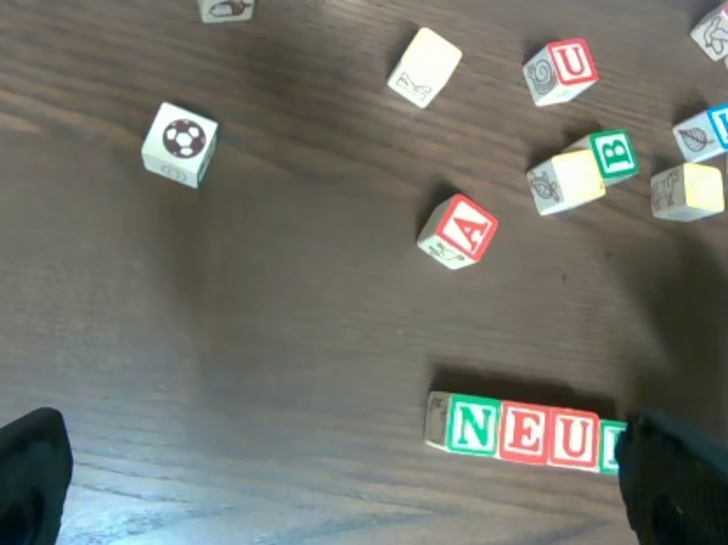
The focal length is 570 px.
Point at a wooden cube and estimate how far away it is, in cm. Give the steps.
Pixel: (178, 147)
Edge pixels: (166, 177), (192, 114)
Size in the image = √((192 − 166)² + (177 − 114)²) = 68 px
Real size ≈ 3.6 cm
Distance from the camera = focal length × real size / size in the image = 570 × 3.6 / 68 = 30.2 cm
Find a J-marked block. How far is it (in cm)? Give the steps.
Pixel: (461, 226)
Edge pixels: (438, 261), (477, 205)
Size in the image = √((477 − 438)² + (261 − 205)²) = 68 px
Real size ≈ 4.0 cm
Distance from the camera = focal length × real size / size in the image = 570 × 4.0 / 68 = 33.5 cm
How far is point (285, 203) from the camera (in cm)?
32.7
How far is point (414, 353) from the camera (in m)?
0.327
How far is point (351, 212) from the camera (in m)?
0.335
